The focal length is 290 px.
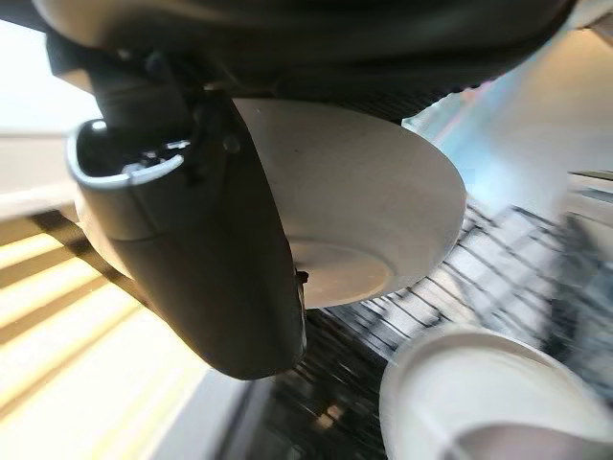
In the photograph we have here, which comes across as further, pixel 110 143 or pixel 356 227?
pixel 356 227

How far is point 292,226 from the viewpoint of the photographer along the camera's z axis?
0.304 ft

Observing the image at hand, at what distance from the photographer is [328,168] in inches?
3.29

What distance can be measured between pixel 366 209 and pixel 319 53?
5.4 cm

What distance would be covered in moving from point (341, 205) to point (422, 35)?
5.1 centimetres

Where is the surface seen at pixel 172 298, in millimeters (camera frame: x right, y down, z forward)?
(-28, 13, 61)

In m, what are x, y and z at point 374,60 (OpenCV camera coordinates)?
(0.012, -0.030, 0.049)

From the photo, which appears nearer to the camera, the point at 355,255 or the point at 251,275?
the point at 251,275

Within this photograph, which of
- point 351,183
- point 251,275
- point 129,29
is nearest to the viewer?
point 129,29

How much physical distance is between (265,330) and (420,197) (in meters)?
0.064

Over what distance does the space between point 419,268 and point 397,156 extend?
5.3cm

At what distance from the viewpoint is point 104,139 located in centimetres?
5.0

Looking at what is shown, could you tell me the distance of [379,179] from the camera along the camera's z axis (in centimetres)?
8.8

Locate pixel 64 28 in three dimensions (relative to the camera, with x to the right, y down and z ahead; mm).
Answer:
(-33, -29, 39)

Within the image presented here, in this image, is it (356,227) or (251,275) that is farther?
(356,227)

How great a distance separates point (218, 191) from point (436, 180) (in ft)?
0.235

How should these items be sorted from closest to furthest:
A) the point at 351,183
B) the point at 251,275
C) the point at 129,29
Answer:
the point at 129,29, the point at 251,275, the point at 351,183

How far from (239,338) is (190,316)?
0.044ft

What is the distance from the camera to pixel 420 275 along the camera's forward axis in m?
0.121

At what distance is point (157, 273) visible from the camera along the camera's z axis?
0.185 ft

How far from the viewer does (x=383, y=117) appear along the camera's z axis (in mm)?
74

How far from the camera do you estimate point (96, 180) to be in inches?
1.90

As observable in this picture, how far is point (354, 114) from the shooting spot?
0.073 meters
